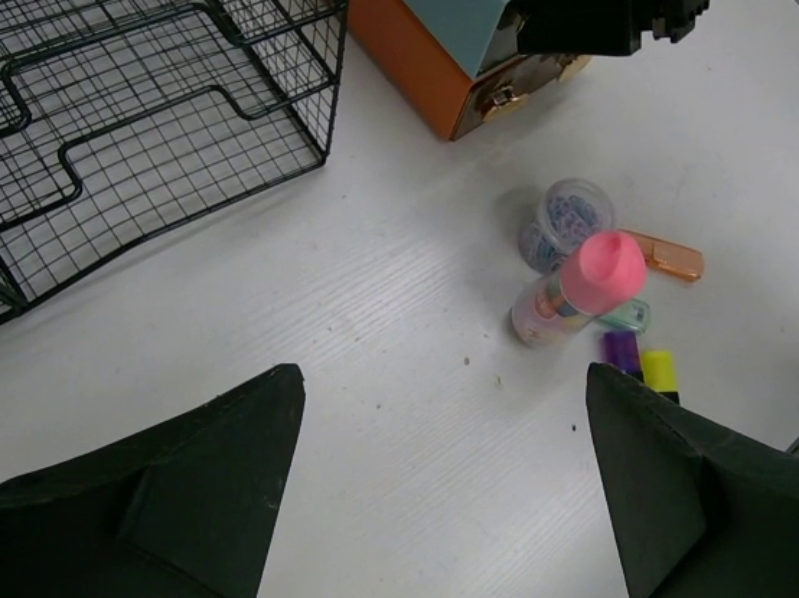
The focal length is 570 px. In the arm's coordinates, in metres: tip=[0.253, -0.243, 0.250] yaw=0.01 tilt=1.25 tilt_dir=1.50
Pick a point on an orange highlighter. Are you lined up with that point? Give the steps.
Orange highlighter: pixel (678, 261)
Going straight down, the gripper lands at: (364, 459)
Offset right in the picture ≈ 0.248 m
Offset up in the picture ≈ 0.163 m
Picture right, in the arm's axes = (cos(yaw), sin(yaw)) = (cos(0.01), sin(0.01)) = (1.000, 0.010)
Picture up, in the arm's axes = (-sin(yaw), cos(yaw)) = (-0.010, 1.000)
Move = offset right · picture right + offset up · picture up = 0.248 · (1.000, 0.010) + 0.163 · (-0.010, 1.000) = (0.246, 0.165) m
Goal = tip + move = (0.253, -0.243) + (0.246, 0.165) = (0.499, -0.078) m
Length of the move = √(0.246² + 0.165²) = 0.296 m
Lined up (within 0.02 m)? 0.296 ≥ 0.02, so no
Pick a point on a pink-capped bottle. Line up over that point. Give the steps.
Pink-capped bottle: pixel (605, 273)
Going straight down, the gripper lands at: (364, 459)
Offset right in the picture ≈ 0.114 m
Offset up in the picture ≈ 0.089 m
Picture right, in the arm's axes = (cos(yaw), sin(yaw)) = (cos(0.01), sin(0.01)) = (1.000, 0.010)
Picture up, in the arm's axes = (-sin(yaw), cos(yaw)) = (-0.010, 1.000)
Move = offset right · picture right + offset up · picture up = 0.114 · (1.000, 0.010) + 0.089 · (-0.010, 1.000) = (0.113, 0.090) m
Goal = tip + move = (0.253, -0.243) + (0.113, 0.090) = (0.366, -0.153) m
Length of the move = √(0.113² + 0.090²) = 0.144 m
Lined up to begin with (within 0.02 m)? 0.144 ≥ 0.02, so no
